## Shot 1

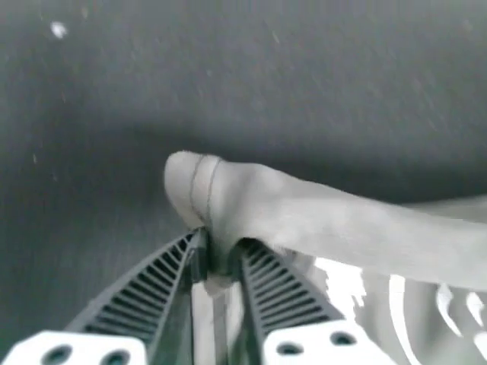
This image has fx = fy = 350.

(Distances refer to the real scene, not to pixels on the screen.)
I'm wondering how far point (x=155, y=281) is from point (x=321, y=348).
roughly 4.6 centimetres

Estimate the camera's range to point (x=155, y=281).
Around 9.5 centimetres.

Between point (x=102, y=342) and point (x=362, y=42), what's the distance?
roughly 17.0 centimetres

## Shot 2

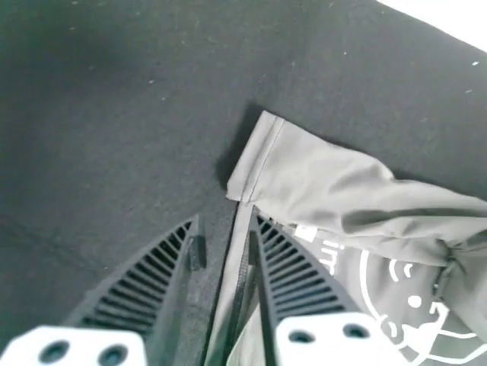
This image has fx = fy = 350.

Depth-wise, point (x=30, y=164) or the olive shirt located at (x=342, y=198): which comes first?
The olive shirt located at (x=342, y=198), by the look of it.

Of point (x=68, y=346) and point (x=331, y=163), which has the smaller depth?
Point (x=68, y=346) is in front.

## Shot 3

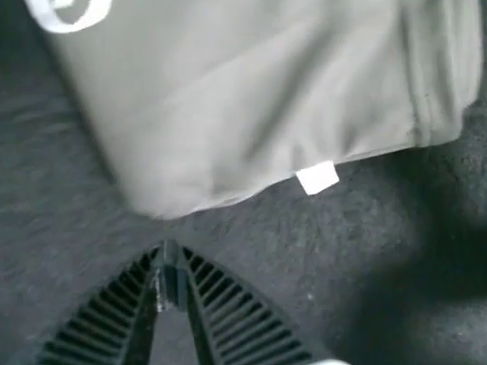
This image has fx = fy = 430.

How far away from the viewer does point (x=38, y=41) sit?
Close to 21.6 centimetres.

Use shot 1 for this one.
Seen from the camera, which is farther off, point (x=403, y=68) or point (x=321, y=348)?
Looks like point (x=403, y=68).

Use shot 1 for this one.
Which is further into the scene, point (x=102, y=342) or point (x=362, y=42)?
Probably point (x=362, y=42).

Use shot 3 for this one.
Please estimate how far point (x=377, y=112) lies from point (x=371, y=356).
Straight line: 13.3 centimetres.

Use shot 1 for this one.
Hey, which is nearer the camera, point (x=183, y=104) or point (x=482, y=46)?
Looks like point (x=482, y=46).

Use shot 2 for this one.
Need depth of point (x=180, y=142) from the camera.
Its depth is about 30.8 centimetres.

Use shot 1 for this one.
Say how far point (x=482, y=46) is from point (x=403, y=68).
~3.2 centimetres

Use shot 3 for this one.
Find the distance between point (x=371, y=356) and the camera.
Its depth is about 24.4 centimetres.

